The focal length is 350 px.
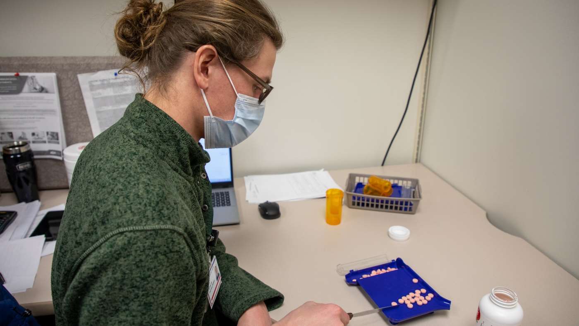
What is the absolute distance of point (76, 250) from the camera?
478 mm

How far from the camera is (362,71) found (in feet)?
4.93

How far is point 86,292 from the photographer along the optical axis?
47cm

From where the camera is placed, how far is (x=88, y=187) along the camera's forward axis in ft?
1.70

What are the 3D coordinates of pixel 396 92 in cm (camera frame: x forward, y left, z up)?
(157, -48, 32)

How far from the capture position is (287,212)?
123 cm

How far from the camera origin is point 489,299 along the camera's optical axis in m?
0.66

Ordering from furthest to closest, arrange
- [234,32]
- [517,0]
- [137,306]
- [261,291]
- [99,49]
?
1. [99,49]
2. [517,0]
3. [261,291]
4. [234,32]
5. [137,306]

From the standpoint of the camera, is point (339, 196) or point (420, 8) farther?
point (420, 8)

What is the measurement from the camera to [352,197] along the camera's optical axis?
1.24 meters

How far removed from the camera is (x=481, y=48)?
3.97 feet

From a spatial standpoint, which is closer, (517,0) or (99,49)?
(517,0)

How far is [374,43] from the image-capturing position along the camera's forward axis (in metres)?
1.47

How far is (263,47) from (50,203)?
3.39 feet

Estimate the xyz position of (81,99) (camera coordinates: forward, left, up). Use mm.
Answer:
(1301, 774, 236)

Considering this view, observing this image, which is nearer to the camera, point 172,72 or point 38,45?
point 172,72

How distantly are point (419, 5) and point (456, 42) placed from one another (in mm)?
240

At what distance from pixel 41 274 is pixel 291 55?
1.09 meters

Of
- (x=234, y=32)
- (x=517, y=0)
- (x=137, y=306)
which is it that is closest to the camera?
(x=137, y=306)

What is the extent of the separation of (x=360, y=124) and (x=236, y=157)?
58cm

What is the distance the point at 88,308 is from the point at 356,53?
4.33ft

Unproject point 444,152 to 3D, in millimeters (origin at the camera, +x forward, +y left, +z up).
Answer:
(1478, -655, 45)

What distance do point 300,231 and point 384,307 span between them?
388 mm
